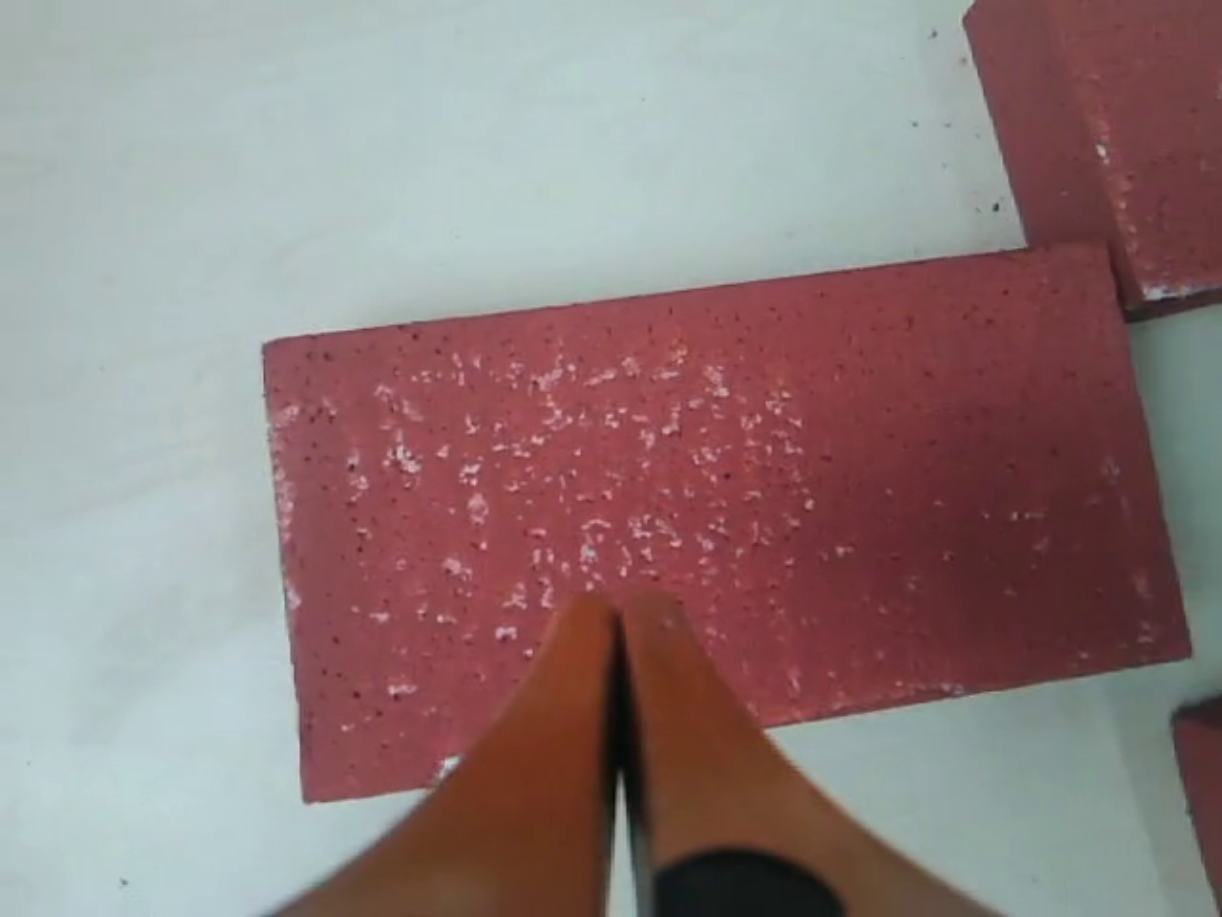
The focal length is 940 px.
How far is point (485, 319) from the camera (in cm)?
25.3
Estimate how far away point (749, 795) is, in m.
0.073
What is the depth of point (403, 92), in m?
0.312
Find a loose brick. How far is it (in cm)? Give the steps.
Position in the image: (707, 516)
Endpoints: (286, 573), (1152, 468)
Span in pixels = sqrt((1152 - 286)**2 + (573 - 468)**2) = 872 px
Physical span ~ 23.5 cm
Depth = focal length * physical span / span in pixels = 940 * 23.5 / 872 = 25.3 cm
